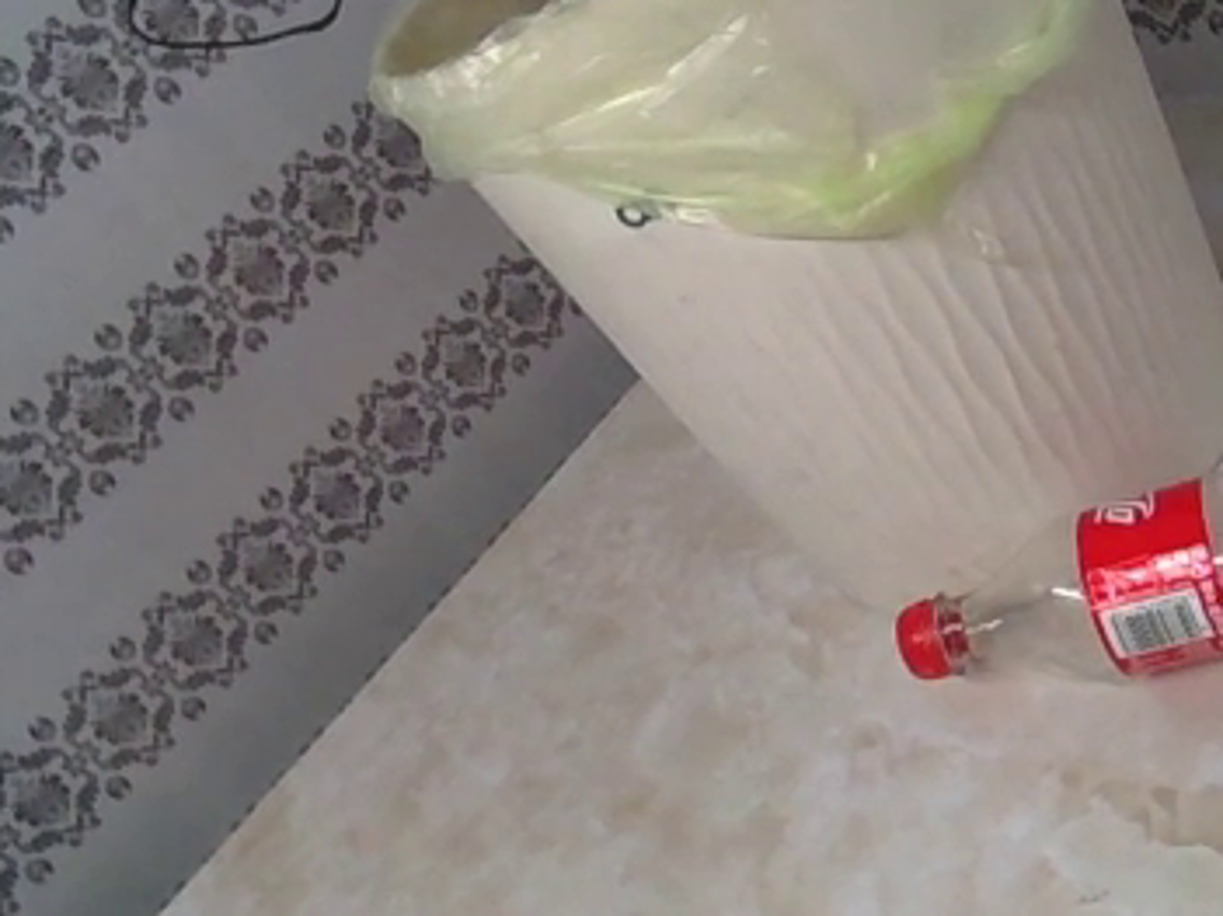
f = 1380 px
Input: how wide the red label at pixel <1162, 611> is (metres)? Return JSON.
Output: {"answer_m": 0.045}
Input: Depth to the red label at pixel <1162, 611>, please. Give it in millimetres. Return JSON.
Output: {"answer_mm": 459}
